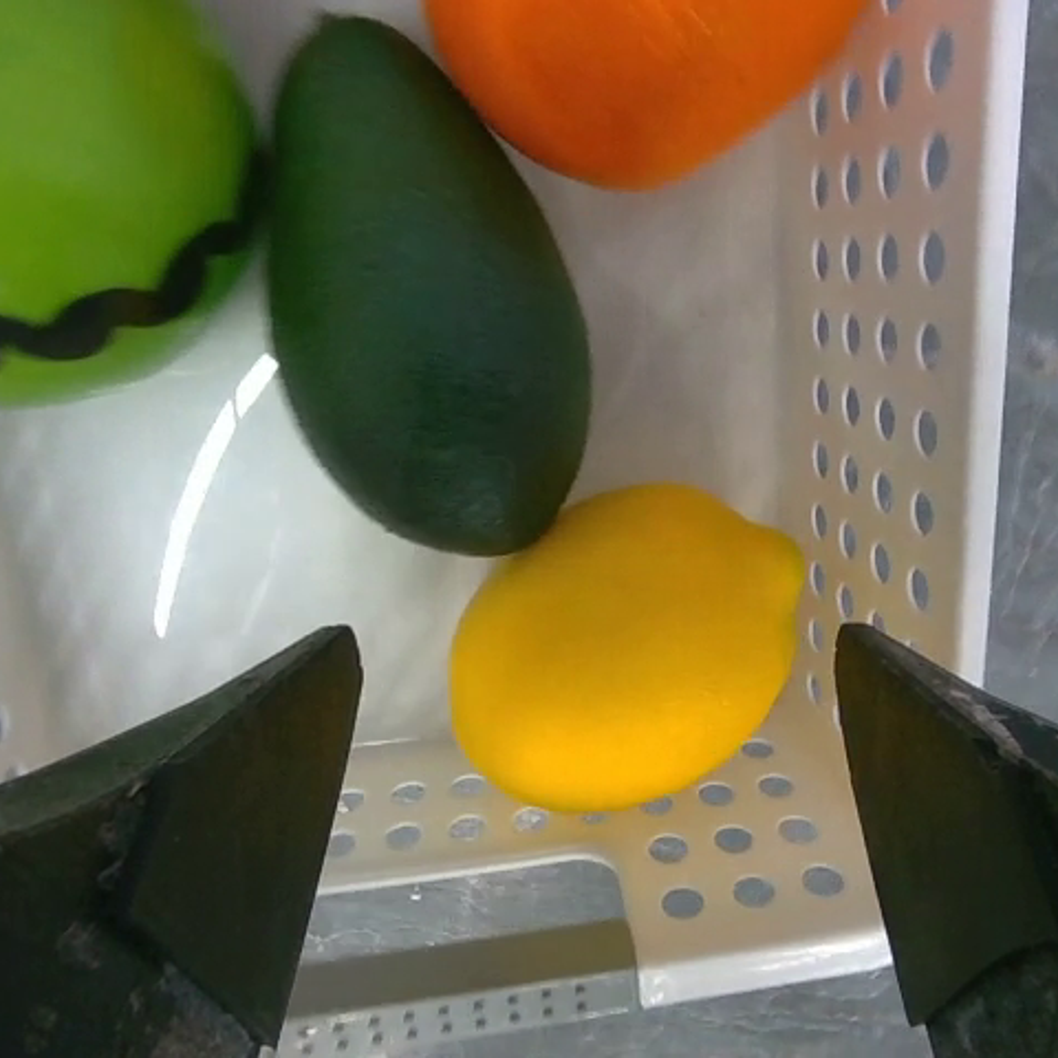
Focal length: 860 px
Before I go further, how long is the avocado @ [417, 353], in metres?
0.088 metres, roughly.
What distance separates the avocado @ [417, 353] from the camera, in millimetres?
Around 149 millimetres.
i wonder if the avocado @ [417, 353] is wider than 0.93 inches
yep
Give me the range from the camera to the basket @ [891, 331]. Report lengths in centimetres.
Looks like 16.2 centimetres.
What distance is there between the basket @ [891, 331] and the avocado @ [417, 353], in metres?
I'd say 0.088 metres.
